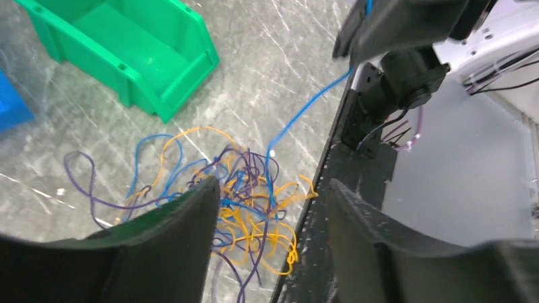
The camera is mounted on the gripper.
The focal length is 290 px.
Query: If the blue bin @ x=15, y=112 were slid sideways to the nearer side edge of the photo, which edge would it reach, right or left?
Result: left
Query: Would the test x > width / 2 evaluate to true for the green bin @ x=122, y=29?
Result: no
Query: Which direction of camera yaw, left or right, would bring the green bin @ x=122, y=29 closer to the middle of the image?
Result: left
